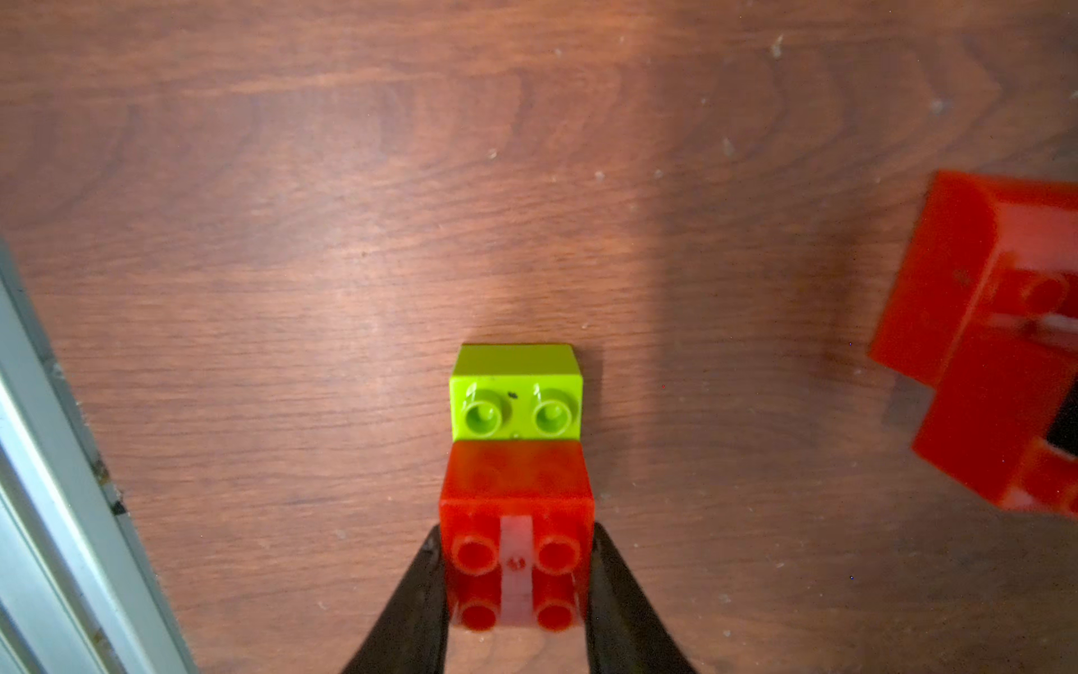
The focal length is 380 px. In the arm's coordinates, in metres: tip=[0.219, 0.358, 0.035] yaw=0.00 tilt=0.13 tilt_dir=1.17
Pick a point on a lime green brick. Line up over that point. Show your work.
Lime green brick: at (514, 385)
Going straight down, the gripper lands at: (522, 546)
Gap right in the image ≈ -0.002 m
Gap up in the image ≈ 0.038 m
Image right, in the arm's axes = (cos(yaw), sin(yaw)) = (cos(0.00), sin(0.00)) = (1.000, 0.000)
Image up, in the arm's axes = (-sin(yaw), cos(yaw)) = (0.000, 1.000)
Move = gap right × image right + gap up × image up = -0.002 × (1.000, 0.000) + 0.038 × (0.000, 1.000) = (-0.002, 0.038) m
New position = tip + move = (0.219, 0.358) + (-0.002, 0.038) = (0.217, 0.396) m
Length of the move = √((-0.002)² + 0.038²) = 0.038 m
Already lined up (within 0.02 m)? 0.038 ≥ 0.02, so no
